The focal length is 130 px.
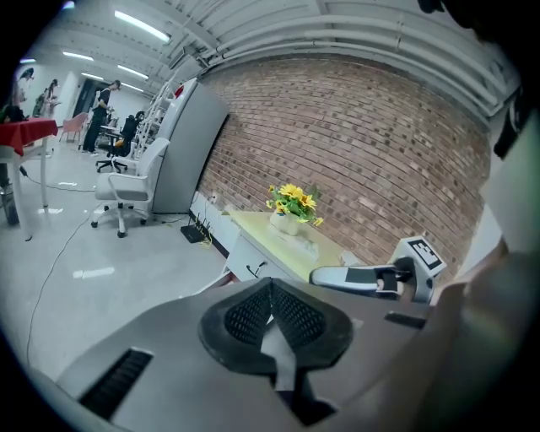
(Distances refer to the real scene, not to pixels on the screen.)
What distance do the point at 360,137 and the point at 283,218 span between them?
0.865 m

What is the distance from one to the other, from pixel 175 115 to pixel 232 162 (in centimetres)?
75.7

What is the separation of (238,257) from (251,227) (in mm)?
196

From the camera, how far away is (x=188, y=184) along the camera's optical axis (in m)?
1.393

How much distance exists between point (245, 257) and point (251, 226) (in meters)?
0.170

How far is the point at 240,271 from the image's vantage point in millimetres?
522

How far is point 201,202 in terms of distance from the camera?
1.499 meters

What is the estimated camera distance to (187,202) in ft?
4.943

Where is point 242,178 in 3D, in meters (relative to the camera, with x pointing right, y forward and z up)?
(-0.257, 1.206, 0.359)

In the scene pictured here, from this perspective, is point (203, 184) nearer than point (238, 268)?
No

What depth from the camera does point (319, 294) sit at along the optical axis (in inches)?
2.90

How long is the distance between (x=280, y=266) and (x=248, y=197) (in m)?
0.851

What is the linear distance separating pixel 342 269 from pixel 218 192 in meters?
1.448

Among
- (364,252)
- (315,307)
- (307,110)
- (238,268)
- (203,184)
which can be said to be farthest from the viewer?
(203,184)

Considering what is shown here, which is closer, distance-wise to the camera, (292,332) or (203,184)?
(292,332)

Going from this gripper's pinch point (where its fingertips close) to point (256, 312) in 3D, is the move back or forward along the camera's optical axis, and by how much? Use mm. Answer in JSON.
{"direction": "back", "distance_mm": 26}

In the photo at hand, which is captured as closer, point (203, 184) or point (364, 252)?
point (364, 252)

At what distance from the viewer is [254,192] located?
1140 mm

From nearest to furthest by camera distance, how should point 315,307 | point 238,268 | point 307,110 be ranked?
point 315,307 < point 238,268 < point 307,110

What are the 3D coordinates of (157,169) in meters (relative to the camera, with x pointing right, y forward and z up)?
(-1.135, 1.010, 0.468)

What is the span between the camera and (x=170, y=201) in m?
1.298

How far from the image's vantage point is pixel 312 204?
0.442 meters

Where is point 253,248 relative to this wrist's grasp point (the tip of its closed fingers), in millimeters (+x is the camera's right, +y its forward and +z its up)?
(-68, 376, -78)

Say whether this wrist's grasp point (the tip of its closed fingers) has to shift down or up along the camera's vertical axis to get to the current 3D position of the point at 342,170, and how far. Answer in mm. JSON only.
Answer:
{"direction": "up", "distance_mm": 361}

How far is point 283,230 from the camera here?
458mm

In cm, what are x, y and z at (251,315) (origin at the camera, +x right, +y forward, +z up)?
(-1.2, 7.8, -7.2)

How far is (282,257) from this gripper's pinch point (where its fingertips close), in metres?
0.247
